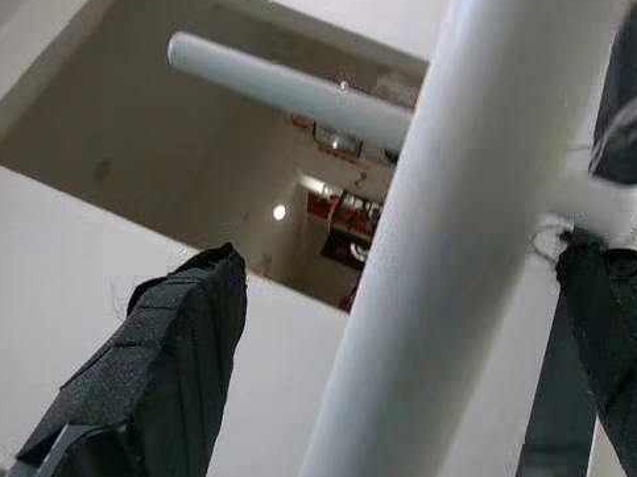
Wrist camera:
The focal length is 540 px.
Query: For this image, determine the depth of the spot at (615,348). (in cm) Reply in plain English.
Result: 8.0 centimeters.
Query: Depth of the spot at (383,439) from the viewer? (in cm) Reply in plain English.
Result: Close to 8.6 centimeters.
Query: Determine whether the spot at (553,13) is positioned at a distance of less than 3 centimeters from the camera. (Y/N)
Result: N
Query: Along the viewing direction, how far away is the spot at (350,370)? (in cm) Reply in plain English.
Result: Approximately 8.7 centimeters.
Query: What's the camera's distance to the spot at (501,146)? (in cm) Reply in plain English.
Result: I'd estimate 7.4 centimeters.
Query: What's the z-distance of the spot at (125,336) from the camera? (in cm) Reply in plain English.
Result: Close to 7.4 centimeters.
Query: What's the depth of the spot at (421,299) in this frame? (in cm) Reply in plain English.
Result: Roughly 8.0 centimeters from the viewpoint.
